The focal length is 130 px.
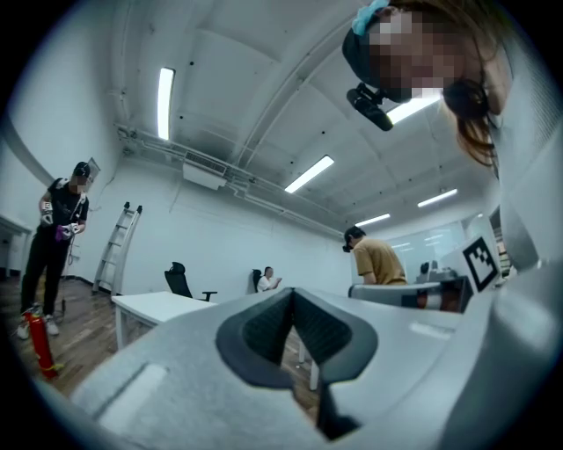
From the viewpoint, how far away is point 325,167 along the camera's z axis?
2.07m

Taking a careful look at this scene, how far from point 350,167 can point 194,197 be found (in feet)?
12.37

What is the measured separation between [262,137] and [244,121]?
16.62 inches

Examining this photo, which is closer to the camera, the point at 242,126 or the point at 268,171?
the point at 242,126

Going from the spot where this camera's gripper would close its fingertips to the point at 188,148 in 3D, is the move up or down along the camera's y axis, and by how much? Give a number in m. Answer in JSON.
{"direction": "up", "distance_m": 1.354}

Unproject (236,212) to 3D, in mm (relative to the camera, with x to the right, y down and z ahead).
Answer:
(-1271, -228, 3155)

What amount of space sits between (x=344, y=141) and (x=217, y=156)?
2.75m

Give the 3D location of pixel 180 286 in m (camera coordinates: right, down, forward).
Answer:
(-1.485, 0.905, 1.442)

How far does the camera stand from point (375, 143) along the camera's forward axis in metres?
2.25

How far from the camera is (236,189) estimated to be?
2780mm

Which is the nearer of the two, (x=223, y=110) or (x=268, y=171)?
(x=223, y=110)

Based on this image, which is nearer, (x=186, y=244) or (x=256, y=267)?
(x=186, y=244)

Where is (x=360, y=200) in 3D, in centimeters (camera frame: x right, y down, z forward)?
(254.9, -72.2, 427.8)

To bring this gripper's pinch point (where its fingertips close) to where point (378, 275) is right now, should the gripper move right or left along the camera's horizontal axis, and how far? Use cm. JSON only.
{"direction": "right", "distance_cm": 68.6}

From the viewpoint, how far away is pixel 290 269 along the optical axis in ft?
11.54

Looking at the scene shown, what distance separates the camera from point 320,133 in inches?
87.46

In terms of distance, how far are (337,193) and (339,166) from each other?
1.19 metres

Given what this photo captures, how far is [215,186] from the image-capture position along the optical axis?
106.92 inches

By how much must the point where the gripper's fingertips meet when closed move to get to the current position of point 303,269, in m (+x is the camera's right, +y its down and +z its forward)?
(0.479, 1.370, 3.651)

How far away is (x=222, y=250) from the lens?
269.9cm

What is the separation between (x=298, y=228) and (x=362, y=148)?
2.79 meters

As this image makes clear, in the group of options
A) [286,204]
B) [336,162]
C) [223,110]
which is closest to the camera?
[223,110]

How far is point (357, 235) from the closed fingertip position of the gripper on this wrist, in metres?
1.14

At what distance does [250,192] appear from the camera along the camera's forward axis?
306.1 centimetres

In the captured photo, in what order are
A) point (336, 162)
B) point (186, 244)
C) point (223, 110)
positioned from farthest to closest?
point (336, 162)
point (186, 244)
point (223, 110)

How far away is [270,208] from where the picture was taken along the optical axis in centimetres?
331.9

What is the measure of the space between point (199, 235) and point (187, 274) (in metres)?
0.85
